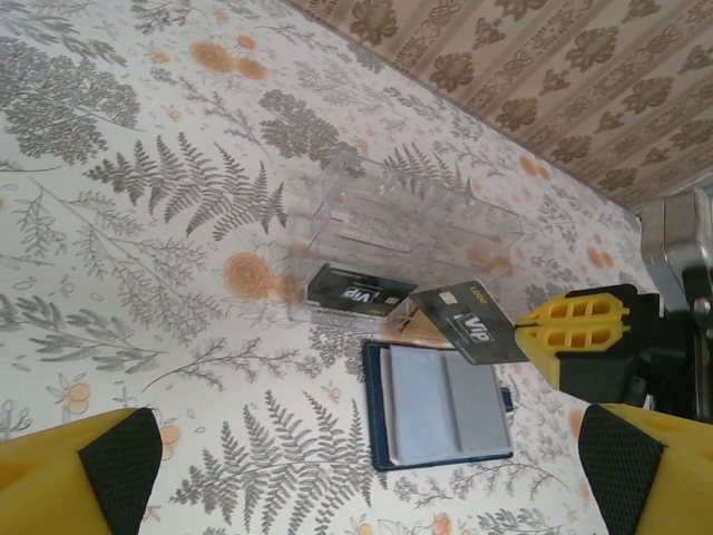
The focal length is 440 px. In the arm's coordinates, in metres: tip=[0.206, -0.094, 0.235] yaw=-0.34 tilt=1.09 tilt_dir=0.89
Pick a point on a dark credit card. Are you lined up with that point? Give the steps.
Dark credit card: at (466, 323)
Going straight down, the gripper lands at: (163, 489)
Gap right in the picture ≈ 0.153 m
Gap up in the picture ≈ 0.100 m
Picture right, in the arm's axes = (cos(yaw), sin(yaw)) = (cos(-0.34), sin(-0.34)) = (0.943, -0.333)
Picture up, in the arm's axes = (-sin(yaw), cos(yaw)) = (0.333, 0.943)
Move = gap right × picture right + gap up × picture up = 0.153 × (0.943, -0.333) + 0.100 × (0.333, 0.943) = (0.178, 0.043) m
Goal = tip + move = (0.206, -0.094) + (0.178, 0.043) = (0.384, -0.051) m
Length of the move = √(0.178² + 0.043²) = 0.183 m
Lined up (within 0.02 m)? 0.183 ≥ 0.02, so no
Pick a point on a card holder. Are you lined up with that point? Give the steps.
Card holder: at (440, 407)
Going straight down, the gripper lands at: (163, 489)
Gap right in the picture ≈ 0.214 m
Gap up in the picture ≈ 0.070 m
Picture right, in the arm's axes = (cos(yaw), sin(yaw)) = (cos(-0.34), sin(-0.34)) = (0.943, -0.333)
Picture up, in the arm's axes = (-sin(yaw), cos(yaw)) = (0.333, 0.943)
Move = gap right × picture right + gap up × picture up = 0.214 × (0.943, -0.333) + 0.070 × (0.333, 0.943) = (0.225, -0.005) m
Goal = tip + move = (0.206, -0.094) + (0.225, -0.005) = (0.431, -0.099) m
Length of the move = √(0.225² + (-0.005)²) = 0.225 m
Lined up (within 0.02 m)? 0.225 ≥ 0.02, so no
